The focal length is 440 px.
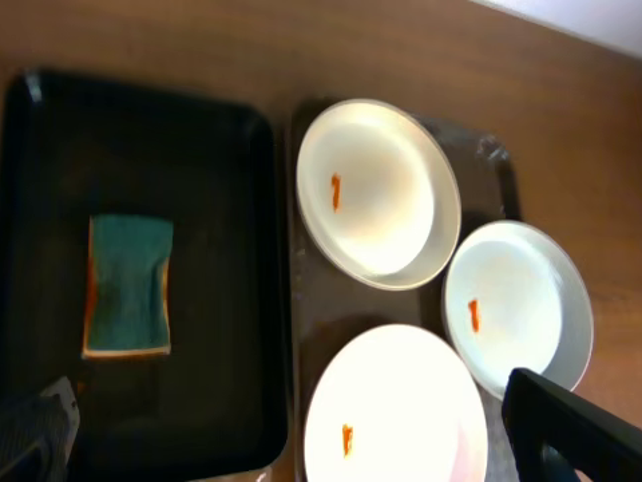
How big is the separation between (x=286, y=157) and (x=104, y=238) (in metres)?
0.180

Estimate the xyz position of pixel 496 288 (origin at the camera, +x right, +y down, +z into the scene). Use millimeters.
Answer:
(194, 53, 493)

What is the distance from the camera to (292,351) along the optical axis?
352 mm

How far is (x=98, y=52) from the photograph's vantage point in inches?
13.49

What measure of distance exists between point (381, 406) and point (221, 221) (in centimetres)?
21.4

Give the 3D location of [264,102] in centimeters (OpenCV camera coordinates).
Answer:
(-5.4, -13.1, 40.8)

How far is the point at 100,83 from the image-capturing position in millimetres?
303

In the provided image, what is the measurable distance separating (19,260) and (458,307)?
391mm

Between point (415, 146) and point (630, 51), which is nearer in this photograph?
point (415, 146)

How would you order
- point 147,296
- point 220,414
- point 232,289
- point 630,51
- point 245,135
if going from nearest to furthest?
point 147,296 < point 220,414 < point 232,289 < point 245,135 < point 630,51

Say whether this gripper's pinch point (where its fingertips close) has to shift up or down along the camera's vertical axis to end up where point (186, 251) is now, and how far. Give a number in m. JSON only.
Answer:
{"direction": "up", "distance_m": 0.026}

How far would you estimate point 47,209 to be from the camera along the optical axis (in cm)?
29.6

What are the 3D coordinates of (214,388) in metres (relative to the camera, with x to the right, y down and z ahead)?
(-0.081, 0.112, 0.322)

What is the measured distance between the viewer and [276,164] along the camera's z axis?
1.186 ft

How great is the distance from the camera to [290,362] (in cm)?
34.7

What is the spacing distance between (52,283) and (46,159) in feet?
0.298

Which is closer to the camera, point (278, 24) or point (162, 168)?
point (162, 168)

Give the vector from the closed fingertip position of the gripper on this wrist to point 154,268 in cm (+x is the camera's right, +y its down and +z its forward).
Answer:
(-11.1, -1.5, 20.4)

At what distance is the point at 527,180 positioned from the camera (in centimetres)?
57.4

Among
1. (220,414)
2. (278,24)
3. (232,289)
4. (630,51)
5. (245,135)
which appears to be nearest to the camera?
(220,414)

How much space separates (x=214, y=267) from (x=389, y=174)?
8.36 inches

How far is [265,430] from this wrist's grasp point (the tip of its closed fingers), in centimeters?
26.5

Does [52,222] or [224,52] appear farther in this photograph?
[224,52]

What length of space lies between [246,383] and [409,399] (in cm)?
15.7

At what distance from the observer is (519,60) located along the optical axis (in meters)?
0.634

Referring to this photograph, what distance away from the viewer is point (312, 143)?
39.8cm

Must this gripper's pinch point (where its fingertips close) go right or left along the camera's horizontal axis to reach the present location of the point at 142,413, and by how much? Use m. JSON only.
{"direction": "left", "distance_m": 0.118}
